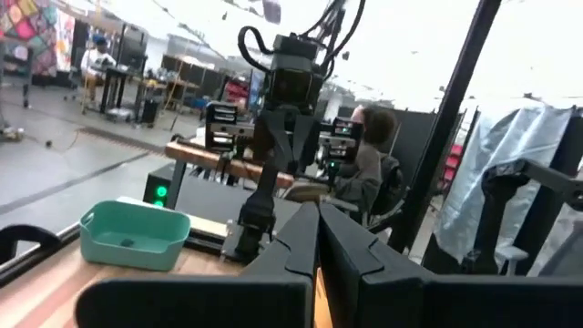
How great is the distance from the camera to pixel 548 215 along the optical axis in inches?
77.08

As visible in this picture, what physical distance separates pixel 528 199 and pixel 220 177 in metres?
2.103

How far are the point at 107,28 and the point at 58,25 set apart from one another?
685mm

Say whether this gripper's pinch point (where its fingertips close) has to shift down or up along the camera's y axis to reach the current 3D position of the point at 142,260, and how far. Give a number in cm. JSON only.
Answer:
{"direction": "down", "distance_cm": 17.0}

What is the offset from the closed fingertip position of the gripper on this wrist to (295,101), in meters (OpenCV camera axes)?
(-0.007, -0.097, 0.247)

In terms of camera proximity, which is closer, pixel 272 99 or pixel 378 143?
pixel 272 99

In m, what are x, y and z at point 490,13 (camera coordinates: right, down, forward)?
(0.431, -0.335, 0.637)

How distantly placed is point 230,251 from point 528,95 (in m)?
4.014

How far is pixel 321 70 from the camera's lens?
0.368m

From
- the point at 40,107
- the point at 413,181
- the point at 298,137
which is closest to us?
the point at 298,137

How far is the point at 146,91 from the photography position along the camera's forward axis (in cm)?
537.8

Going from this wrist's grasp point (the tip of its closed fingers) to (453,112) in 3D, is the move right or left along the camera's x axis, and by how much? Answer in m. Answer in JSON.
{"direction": "right", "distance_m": 0.361}

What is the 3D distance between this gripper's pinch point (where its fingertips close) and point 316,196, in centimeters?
189.7

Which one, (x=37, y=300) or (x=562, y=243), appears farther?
(x=562, y=243)

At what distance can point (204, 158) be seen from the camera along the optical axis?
68.17 inches

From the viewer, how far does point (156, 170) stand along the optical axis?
7.410 feet

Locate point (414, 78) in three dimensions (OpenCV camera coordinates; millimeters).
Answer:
(1935, -1404, 4707)

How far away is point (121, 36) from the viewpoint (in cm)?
497.9

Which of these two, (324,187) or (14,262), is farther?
(324,187)

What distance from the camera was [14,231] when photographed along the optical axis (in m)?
0.541

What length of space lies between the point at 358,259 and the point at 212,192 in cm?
172.0

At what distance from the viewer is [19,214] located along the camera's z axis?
2.102 m

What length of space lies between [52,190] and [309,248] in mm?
3260

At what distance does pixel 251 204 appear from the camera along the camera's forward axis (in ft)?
2.342

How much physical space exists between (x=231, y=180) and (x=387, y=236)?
1.199 m

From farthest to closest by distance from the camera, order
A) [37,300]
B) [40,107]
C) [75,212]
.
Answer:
[40,107], [75,212], [37,300]

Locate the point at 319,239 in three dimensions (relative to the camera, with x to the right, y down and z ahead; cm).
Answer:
(0.7, 2.1, 8.5)
